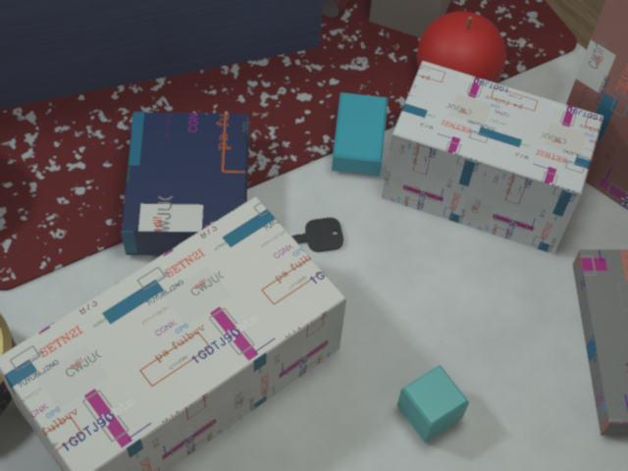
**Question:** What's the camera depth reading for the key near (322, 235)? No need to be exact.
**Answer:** 70 centimeters

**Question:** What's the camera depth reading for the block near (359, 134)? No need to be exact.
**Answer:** 72 centimeters

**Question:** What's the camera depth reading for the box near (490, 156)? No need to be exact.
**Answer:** 65 centimeters

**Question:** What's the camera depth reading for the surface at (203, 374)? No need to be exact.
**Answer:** 58 centimeters

